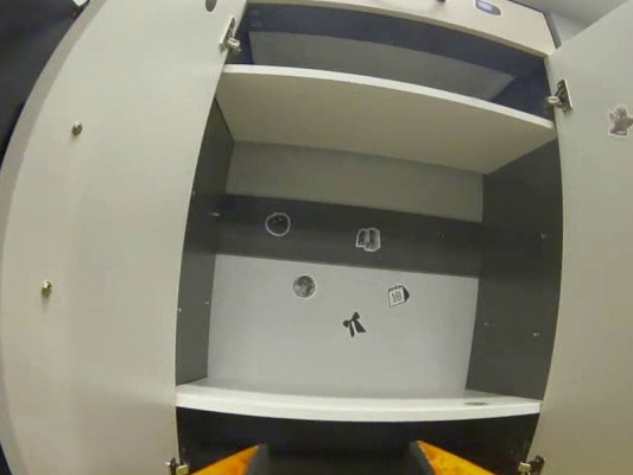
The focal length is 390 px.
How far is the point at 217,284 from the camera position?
2.026 ft

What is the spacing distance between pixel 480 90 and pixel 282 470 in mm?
820

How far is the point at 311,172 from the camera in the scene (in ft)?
2.144

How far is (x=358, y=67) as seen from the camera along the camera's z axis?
1.933ft

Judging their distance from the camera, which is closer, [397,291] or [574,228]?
[574,228]

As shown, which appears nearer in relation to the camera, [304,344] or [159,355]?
[159,355]

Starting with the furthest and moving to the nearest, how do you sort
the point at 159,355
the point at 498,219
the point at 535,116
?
the point at 498,219 → the point at 535,116 → the point at 159,355

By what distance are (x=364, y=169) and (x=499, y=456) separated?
59.4cm

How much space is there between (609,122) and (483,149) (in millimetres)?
241

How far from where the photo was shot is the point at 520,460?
1.263ft

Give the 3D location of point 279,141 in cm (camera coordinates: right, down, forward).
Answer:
(-6.4, -18.6, 62.9)

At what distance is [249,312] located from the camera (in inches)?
24.34

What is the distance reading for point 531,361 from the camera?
17.56 inches

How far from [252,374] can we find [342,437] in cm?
20.4

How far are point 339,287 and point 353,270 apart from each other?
42mm

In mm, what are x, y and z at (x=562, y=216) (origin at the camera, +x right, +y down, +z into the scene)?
(314, -40, 417)

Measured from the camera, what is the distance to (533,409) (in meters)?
0.382

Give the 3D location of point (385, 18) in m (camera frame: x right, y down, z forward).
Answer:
(0.084, -0.349, 0.439)

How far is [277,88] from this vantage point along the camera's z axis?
428mm

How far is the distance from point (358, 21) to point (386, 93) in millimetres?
160

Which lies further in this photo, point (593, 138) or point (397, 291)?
point (397, 291)

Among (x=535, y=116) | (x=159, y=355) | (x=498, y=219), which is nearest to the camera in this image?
(x=159, y=355)

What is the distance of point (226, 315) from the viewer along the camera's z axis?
2.012 ft
